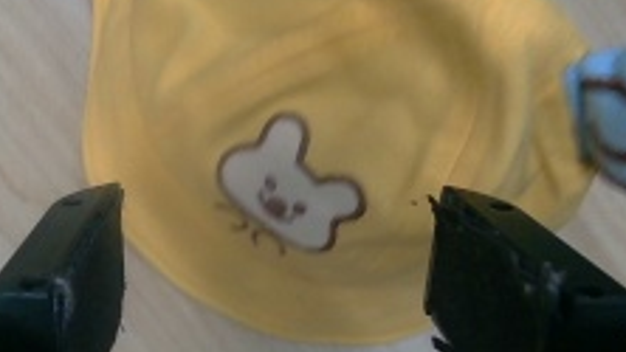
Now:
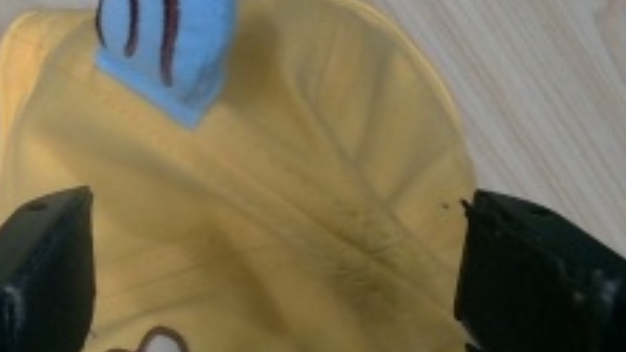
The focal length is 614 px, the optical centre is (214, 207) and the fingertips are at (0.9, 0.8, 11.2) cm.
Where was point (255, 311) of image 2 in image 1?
[368, 82]
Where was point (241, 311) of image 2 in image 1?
[355, 84]
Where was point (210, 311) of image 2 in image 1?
[328, 88]
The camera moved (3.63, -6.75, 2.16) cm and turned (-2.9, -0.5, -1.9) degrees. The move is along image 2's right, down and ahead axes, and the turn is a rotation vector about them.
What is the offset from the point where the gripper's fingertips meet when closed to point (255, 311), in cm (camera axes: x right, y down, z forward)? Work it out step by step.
In image 1: (368, 82)
Lens distortion: small
With the camera's turn undone = (368, 82) rotated by (2.9, 0.5, 1.9) degrees = (380, 54)
Disparity in y = 54 - 311 = -257 px
Pixels from centre = 54 - 207 = -153 px
Depth = (focal length * move down - pixels from centre * move ahead) / disparity = (614 * (-6.75) - (-153) * 2.16) / (-257) = (-4144.5 - (-330.48)) / (-257) = -3814.02 / (-257) = 14.8 cm
Right of the camera = (x - centre x) * depth / focal length = (255 - 214) * 14.8 / 614 = 1.0 cm
Down from the camera = (y - centre y) * depth / focal length = (311 - 207) * 14.8 / 614 = 2.5 cm
From the fingertips = (right, down, depth) - fingertips = (1.0, 2.5, 14.8) - (0.9, 0.8, 11.2) = (0.1, 1.7, 3.6) cm
If I closed now, would that point be between the fingertips? no
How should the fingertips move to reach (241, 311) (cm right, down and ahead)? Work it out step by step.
In image 1: (355, 84)
Lens distortion: small
With the camera's turn undone = (355, 84) rotated by (2.9, 0.5, 1.9) degrees = (367, 56)
Disparity in y = 56 - 311 = -255 px
Pixels from centre = 56 - 207 = -151 px
Depth = (focal length * move down - pixels from centre * move ahead) / disparity = (614 * (-6.75) - (-151) * 2.16) / (-255) = (-4144.5 - (-326.16)) / (-255) = -3818.34 / (-255) = 15.0 cm
Right of the camera = (x - centre x) * depth / focal length = (241 - 214) * 15.0 / 614 = 0.7 cm
Down from the camera = (y - centre y) * depth / focal length = (311 - 207) * 15.0 / 614 = 2.5 cm
From the fingertips = (right, down, depth) - fingertips = (0.7, 2.5, 15.0) - (0.9, 0.8, 11.2) = (-0.2, 1.7, 3.8) cm
If I closed now, would that point be between the fingertips? no
